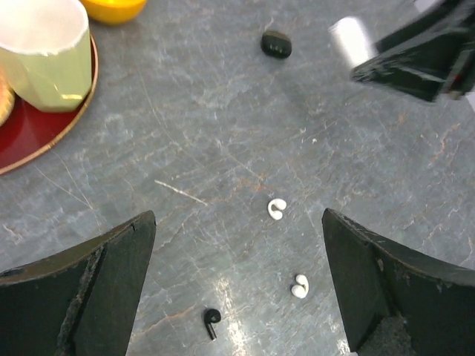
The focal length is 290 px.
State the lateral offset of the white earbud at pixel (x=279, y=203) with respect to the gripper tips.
Right: 52 mm.

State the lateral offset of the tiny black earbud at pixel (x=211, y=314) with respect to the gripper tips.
Left: 31 mm.

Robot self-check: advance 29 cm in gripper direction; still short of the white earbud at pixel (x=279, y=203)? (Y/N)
N.

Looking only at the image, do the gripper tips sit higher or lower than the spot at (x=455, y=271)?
Higher.

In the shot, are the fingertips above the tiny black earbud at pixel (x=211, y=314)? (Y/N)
Y.

